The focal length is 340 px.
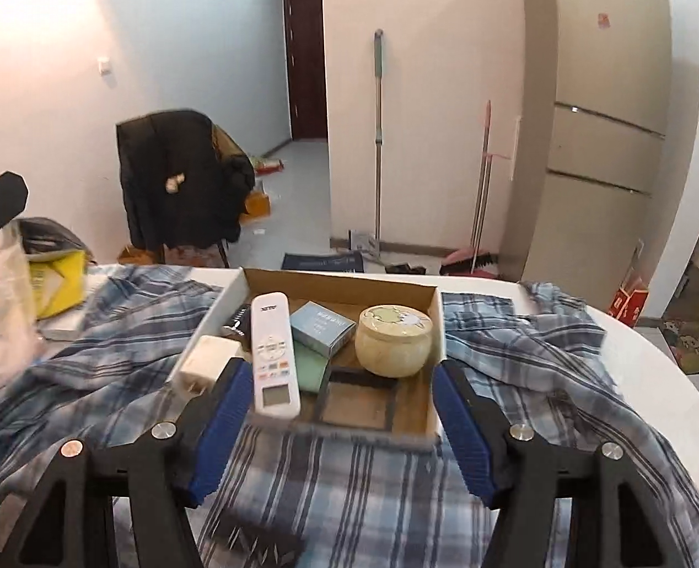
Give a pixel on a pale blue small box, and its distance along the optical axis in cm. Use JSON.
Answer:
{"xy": [321, 328], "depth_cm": 34.4}

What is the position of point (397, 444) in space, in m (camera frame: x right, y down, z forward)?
(0.039, 0.128, 0.248)

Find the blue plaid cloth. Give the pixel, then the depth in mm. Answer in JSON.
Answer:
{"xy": [374, 504], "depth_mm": 225}

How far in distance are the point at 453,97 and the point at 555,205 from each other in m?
0.69

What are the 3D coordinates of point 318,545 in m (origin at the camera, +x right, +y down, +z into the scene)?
(-0.021, 0.194, 0.196)

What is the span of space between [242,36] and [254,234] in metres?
2.20

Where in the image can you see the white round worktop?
(672,382)

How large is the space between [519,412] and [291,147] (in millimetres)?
4182

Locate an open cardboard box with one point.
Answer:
(432, 333)

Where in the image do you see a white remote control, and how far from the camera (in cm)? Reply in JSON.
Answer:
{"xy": [274, 352], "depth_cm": 31.3}

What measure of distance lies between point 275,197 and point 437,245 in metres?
1.45

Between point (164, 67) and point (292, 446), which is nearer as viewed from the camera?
point (292, 446)

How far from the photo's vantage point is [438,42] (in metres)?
1.21

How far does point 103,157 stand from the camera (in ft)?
4.82

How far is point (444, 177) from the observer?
1.57 meters

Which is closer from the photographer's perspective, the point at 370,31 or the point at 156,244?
the point at 370,31

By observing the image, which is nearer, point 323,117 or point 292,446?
point 292,446

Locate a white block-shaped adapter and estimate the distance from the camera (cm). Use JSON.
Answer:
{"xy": [205, 358], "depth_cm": 29.0}

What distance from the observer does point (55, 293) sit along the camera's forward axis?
0.38m

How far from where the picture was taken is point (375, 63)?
52.08 inches

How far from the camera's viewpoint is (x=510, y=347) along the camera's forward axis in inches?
12.62

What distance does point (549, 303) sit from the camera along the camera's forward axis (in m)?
0.39

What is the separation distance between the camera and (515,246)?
140.5 centimetres
